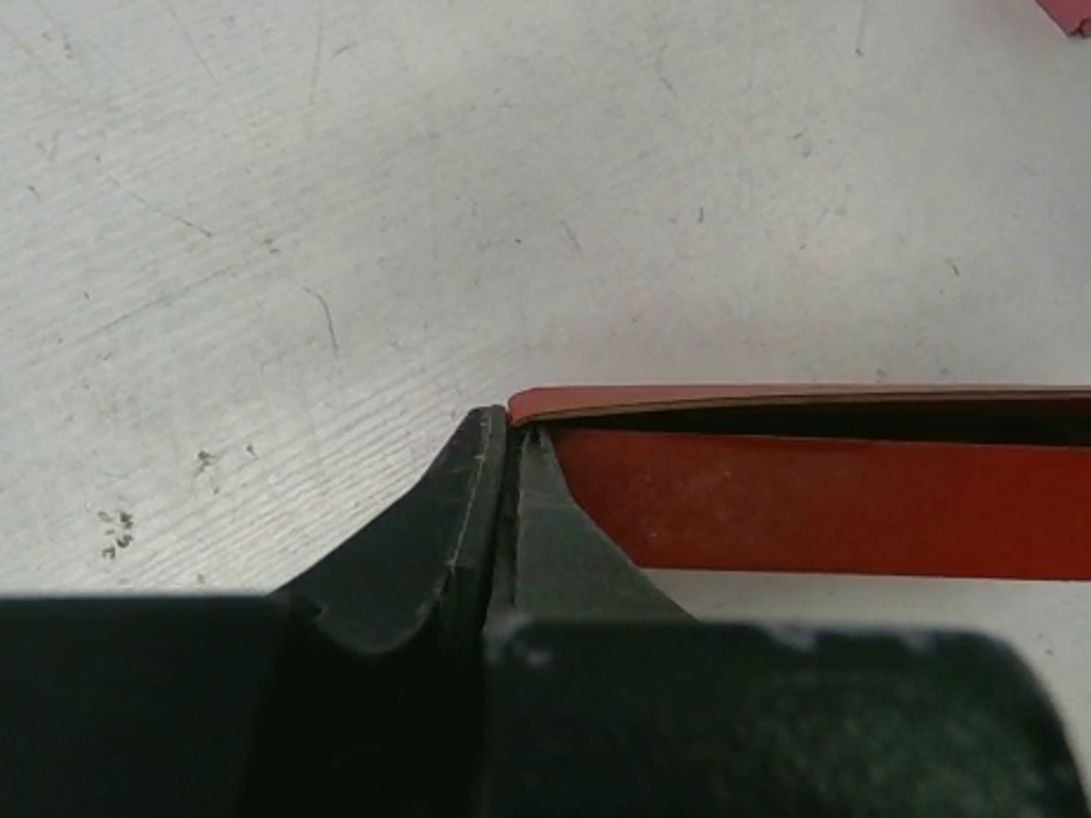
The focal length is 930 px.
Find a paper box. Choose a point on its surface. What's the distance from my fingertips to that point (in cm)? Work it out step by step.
Where the fingertips would meet: pixel (507, 439), depth ≈ 14.9 cm
Paper box: pixel (1042, 485), depth ≈ 15.1 cm
Ahead = object depth − fingertip depth = 15.1 − 14.9 = 0.2 cm
Right of the fingertips ≈ 8.8 cm
Down from the fingertips ≈ 0.8 cm
Total distance = √(ahead² + right² + down²) = √(0.2² + 8.8² + 0.8²) = 8.8 cm
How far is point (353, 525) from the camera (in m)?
0.230
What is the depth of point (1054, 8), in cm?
27.1
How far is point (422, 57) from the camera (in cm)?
25.8
